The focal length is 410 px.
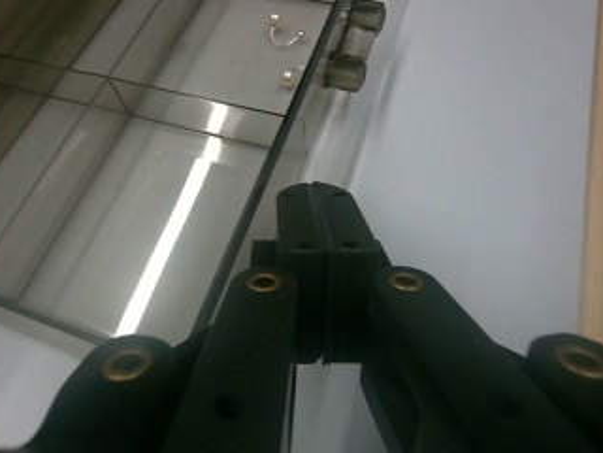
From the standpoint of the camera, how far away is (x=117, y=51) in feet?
0.534

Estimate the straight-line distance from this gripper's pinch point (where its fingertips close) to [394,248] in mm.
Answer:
22

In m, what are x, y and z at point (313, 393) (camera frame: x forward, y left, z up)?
(0.101, -0.003, -0.041)

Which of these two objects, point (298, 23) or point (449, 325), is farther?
point (298, 23)

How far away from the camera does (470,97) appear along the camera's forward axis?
0.138 metres

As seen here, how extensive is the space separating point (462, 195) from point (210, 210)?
7.6cm

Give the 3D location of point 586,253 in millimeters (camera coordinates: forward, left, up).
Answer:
(131, -89, -8)

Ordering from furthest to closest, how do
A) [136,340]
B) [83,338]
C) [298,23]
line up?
[298,23]
[83,338]
[136,340]

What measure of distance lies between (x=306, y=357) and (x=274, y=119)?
8.6 centimetres

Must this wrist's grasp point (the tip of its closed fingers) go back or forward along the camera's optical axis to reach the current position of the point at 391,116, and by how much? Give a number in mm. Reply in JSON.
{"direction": "forward", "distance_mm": 24}

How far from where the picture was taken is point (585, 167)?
0.123 m

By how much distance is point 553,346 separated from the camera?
0.202ft

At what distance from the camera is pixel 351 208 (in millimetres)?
92

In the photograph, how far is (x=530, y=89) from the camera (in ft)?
0.449

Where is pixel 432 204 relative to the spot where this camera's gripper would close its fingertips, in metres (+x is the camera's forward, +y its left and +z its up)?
(0.009, -0.033, 0.013)

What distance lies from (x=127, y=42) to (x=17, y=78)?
1.73 inches

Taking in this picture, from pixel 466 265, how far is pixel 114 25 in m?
0.168

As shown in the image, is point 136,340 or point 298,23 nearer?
point 136,340

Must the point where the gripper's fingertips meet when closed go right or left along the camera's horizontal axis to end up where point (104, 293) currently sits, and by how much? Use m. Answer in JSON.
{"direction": "left", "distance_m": 0.063}

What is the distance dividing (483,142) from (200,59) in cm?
10.7

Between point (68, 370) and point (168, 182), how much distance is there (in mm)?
63

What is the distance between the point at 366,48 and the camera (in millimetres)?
128

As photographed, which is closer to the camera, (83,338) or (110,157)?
(83,338)

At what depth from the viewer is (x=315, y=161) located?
0.431 feet

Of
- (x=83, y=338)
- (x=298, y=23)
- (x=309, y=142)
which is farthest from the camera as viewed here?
(x=298, y=23)

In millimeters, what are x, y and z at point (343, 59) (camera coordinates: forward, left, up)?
(123, -13, 50)

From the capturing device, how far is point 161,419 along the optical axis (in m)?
0.052
